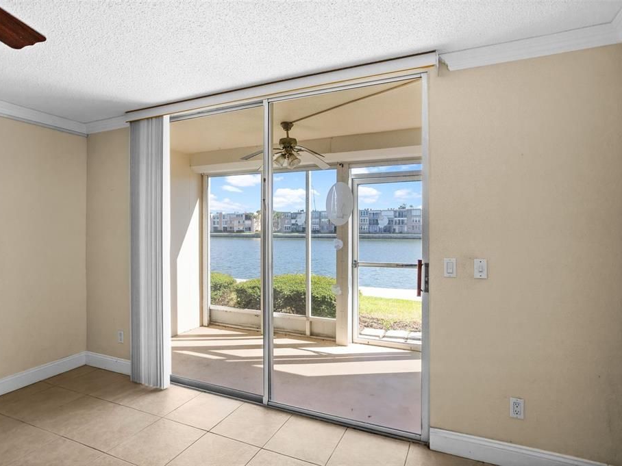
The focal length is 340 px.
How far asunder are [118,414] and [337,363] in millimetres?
1794

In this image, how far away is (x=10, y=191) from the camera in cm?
310

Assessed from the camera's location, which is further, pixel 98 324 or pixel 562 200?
pixel 98 324

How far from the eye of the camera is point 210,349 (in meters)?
3.79

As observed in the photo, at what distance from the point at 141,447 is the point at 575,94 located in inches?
132

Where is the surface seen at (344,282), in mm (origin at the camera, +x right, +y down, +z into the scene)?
(284, 411, 2864)

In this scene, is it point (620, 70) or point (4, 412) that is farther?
point (4, 412)

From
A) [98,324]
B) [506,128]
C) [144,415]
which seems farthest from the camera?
[98,324]

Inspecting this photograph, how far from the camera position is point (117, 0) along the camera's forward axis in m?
1.65

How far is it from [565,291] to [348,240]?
1507 mm

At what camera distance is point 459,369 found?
2.12 meters

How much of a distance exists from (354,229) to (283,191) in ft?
2.17

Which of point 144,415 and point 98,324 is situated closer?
point 144,415

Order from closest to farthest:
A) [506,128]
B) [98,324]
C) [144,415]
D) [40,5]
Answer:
[40,5], [506,128], [144,415], [98,324]

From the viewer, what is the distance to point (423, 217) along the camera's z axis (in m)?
2.25

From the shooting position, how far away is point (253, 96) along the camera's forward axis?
2.70 metres

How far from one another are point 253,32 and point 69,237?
2913 millimetres

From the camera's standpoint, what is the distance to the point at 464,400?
6.90ft

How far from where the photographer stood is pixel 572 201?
1.88 meters

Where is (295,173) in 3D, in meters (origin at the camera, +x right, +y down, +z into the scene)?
(-0.12, -0.48, 2.76)

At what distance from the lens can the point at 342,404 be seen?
106 inches

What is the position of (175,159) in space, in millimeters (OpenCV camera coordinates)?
(-1630, -885, 4212)

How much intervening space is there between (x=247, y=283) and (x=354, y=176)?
149 centimetres
